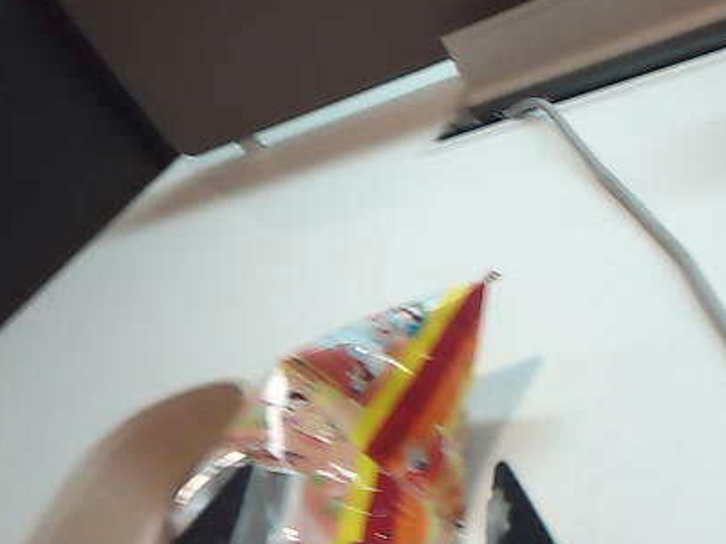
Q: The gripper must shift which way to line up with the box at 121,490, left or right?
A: Left.
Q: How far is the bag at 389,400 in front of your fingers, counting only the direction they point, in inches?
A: Roughly 6.3 inches.
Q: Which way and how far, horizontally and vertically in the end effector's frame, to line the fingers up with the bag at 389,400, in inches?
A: 0.8 inches to the left, 6.4 inches down.
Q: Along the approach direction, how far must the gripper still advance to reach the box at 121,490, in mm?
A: Roughly 202 millimetres.
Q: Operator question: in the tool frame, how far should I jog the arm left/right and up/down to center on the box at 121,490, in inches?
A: 6.4 inches to the left, 10.9 inches down.
